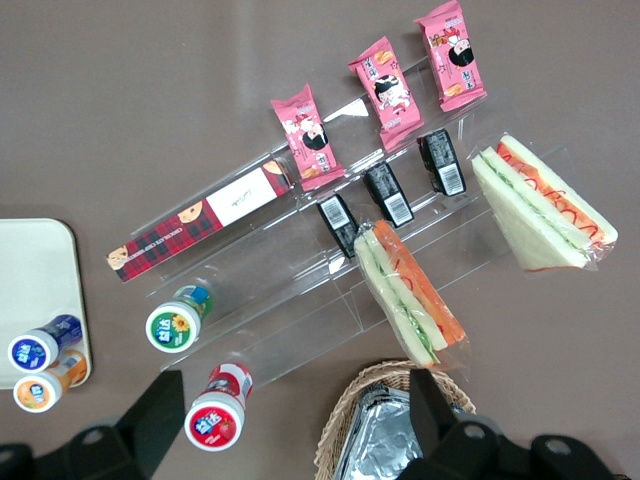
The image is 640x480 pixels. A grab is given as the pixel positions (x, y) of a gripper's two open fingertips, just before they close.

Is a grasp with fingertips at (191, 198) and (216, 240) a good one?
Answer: Yes

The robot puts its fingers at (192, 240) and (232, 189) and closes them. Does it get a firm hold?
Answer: No

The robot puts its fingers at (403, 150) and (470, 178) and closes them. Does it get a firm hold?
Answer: No

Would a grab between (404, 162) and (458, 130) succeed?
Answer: Yes

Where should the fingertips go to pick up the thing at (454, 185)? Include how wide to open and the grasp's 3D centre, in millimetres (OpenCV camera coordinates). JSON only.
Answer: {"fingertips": [[422, 129], [438, 201]], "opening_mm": 85, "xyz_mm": [121, -86, 440]}

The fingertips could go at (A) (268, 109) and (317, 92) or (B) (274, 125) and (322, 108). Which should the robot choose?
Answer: B

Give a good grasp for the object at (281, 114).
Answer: [[280, 136], [324, 116]]

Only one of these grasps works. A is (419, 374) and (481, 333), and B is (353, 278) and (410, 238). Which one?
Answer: B

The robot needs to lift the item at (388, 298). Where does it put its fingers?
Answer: [[353, 279], [414, 241]]

